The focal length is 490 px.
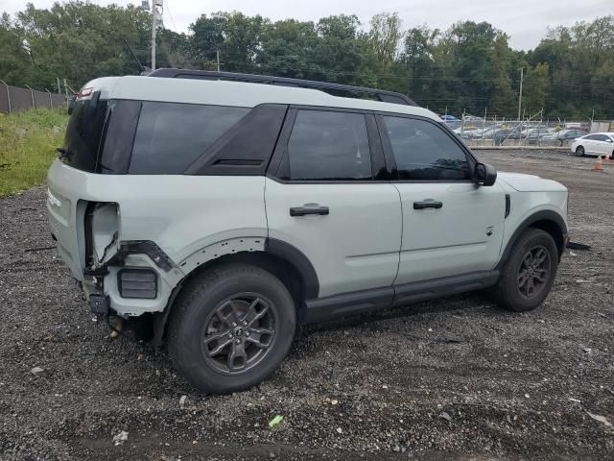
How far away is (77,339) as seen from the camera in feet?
12.5

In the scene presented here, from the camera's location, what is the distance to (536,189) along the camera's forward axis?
14.9 feet

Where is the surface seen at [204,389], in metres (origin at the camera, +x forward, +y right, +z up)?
(3.04, -0.63, -0.98)

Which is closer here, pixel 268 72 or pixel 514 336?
pixel 514 336

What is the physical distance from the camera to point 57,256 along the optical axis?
230 inches

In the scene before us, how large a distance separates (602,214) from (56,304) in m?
10.4

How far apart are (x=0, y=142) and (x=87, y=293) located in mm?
12059

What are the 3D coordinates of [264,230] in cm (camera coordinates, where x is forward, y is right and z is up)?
(301, -26, 0)

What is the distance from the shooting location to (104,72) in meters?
66.8

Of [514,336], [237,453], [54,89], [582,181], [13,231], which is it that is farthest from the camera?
[54,89]

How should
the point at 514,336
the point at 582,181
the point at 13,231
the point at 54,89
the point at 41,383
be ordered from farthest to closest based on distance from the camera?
the point at 54,89 → the point at 582,181 → the point at 13,231 → the point at 514,336 → the point at 41,383

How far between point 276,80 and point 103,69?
7206 cm

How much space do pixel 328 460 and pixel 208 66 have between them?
65.7 metres

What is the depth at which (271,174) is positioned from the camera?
10.2ft

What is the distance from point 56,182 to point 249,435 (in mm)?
2004

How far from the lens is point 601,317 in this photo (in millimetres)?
4664

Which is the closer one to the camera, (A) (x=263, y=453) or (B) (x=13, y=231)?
(A) (x=263, y=453)

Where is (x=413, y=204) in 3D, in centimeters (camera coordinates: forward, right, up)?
(365, 80, 20)

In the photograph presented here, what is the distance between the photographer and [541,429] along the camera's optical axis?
9.53 feet

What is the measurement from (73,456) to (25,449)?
0.26 meters

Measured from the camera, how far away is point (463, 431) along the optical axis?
286 centimetres

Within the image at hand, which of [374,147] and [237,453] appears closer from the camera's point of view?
[237,453]

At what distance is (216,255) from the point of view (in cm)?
289
